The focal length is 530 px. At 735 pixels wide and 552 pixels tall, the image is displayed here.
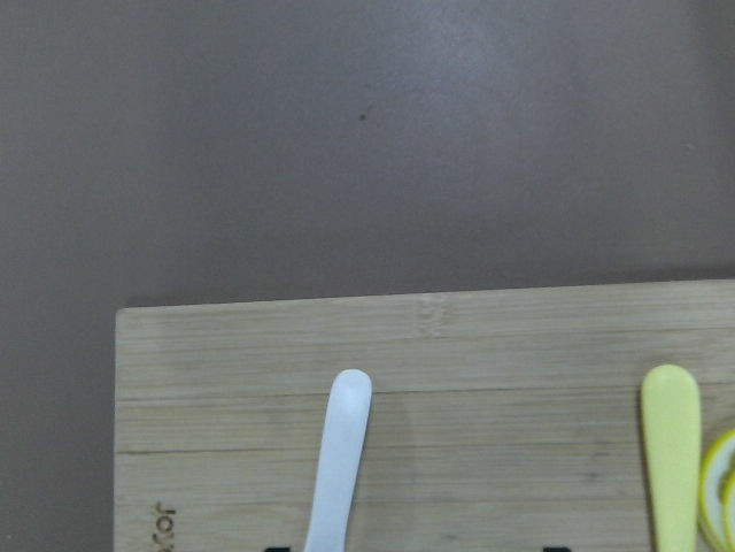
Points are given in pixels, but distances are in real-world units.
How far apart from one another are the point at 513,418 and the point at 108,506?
20.4cm

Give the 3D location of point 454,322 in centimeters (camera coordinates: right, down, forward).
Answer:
(3.8, 2.2, 23.5)

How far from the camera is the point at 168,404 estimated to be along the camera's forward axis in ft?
0.79

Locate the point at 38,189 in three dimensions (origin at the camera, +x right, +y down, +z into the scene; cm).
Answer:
(-18.0, -4.6, 28.9)

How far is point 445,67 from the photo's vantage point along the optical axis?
10.89 inches

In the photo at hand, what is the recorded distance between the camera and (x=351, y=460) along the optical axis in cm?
22.0

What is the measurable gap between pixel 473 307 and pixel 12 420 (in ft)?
0.80

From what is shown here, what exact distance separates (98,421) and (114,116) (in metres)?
0.16

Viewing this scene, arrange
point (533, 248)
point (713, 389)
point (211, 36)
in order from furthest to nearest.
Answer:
point (211, 36) > point (533, 248) > point (713, 389)

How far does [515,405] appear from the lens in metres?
0.23

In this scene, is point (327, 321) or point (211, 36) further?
point (211, 36)

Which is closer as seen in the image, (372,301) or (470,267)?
(372,301)

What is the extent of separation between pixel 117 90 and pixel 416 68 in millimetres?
164

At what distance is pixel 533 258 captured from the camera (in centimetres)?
26.1

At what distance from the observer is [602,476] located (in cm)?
22.1

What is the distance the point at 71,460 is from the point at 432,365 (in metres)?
0.19

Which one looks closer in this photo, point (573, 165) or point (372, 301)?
point (372, 301)

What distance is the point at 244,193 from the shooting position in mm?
278

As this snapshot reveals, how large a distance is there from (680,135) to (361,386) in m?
0.20

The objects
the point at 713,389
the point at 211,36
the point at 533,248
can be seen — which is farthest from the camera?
the point at 211,36

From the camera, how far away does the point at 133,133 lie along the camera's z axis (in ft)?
0.94

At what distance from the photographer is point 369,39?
282mm

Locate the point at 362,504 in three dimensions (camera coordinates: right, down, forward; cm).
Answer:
(-0.2, 10.0, 23.0)
